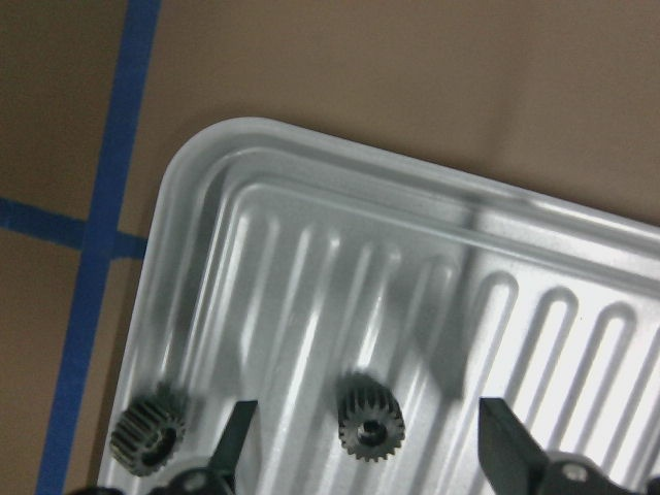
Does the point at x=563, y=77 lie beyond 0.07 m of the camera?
yep

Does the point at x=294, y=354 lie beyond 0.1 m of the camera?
yep

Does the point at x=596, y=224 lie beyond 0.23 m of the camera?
nope

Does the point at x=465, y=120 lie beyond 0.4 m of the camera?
nope

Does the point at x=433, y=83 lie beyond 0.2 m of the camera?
nope

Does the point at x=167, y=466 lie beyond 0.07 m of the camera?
yep

